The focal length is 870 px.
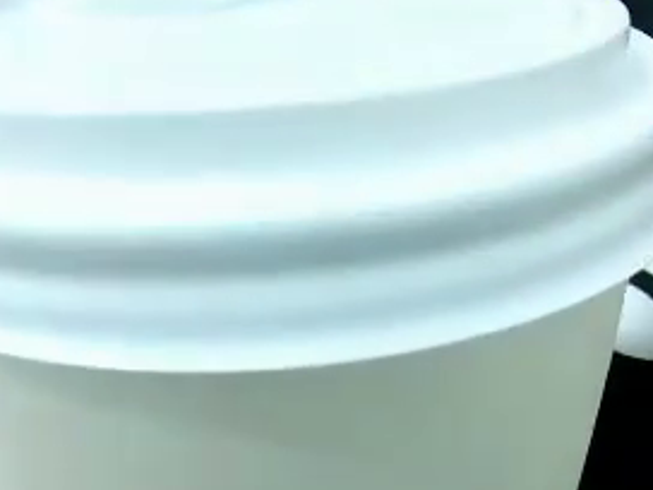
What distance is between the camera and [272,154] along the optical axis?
5.7 centimetres

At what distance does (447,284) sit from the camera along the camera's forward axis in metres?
0.06

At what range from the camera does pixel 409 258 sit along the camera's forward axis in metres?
0.06

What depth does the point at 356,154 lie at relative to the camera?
0.06m

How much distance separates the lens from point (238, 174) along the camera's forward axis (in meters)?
0.06

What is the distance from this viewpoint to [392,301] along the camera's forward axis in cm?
5.8

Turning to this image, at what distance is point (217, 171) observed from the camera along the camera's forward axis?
5.7 cm

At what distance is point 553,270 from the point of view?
62mm

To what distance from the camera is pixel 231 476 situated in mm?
67
